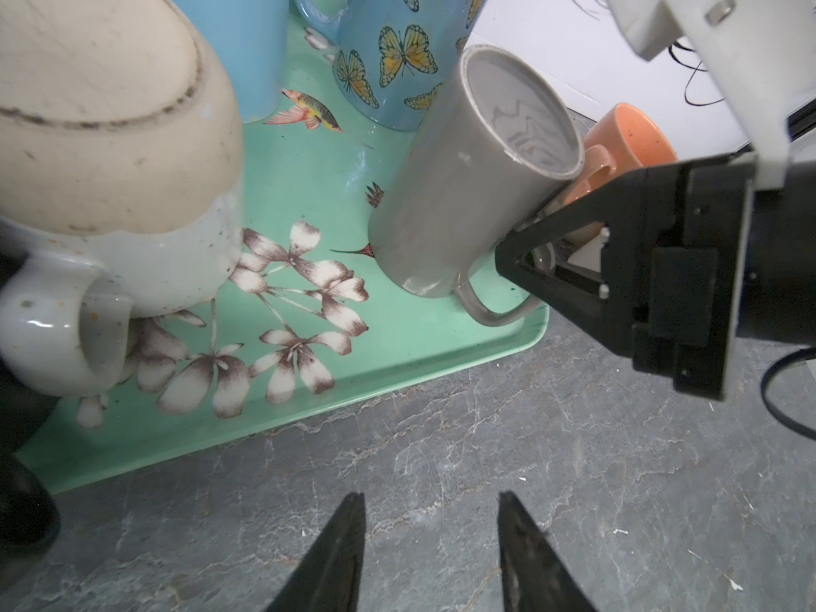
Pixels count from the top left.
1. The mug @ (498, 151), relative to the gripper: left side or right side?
Right, that's it.
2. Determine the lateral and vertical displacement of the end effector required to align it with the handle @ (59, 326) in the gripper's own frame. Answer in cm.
The gripper should go 10.9 centimeters left and 3.9 centimeters up.
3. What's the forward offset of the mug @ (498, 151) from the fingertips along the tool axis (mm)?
Roughly 95 millimeters.
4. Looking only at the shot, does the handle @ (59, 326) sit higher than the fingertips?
Yes.
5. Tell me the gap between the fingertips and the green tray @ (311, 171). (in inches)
Approximately 8.3 inches.
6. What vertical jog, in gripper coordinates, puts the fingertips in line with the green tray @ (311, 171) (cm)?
Shift 6.3 centimeters up.
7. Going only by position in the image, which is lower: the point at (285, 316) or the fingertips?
The fingertips are lower in the image.
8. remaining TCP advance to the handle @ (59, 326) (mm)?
Looks like 29 millimeters.
